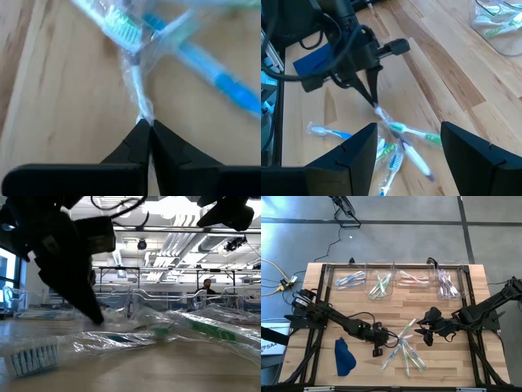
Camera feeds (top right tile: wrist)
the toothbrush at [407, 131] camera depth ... 31 cm
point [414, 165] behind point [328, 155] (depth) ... 21 cm
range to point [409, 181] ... 27 cm
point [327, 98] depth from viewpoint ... 41 cm
